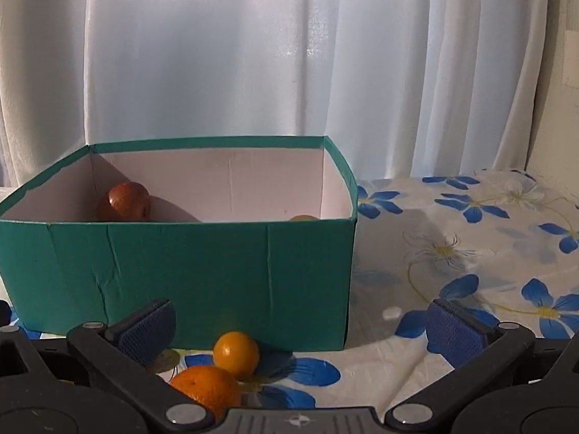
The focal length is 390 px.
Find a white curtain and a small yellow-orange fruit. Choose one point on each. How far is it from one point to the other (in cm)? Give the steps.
White curtain: at (243, 7), depth: about 44.7 cm
Small yellow-orange fruit: at (235, 353), depth: about 23.1 cm
Offset across the image: about 35.5 cm
Depth offset = 44.7 - 23.1 = 21.6 cm
Straight-line distance = sqrt(offset across the image^2 + depth offset^2) = sqrt(35.5^2 + 21.6^2) = 41.6 cm
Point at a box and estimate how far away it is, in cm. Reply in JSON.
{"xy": [176, 259], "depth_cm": 22.6}
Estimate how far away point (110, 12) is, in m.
0.399
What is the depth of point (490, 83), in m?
0.532
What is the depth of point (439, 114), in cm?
53.6
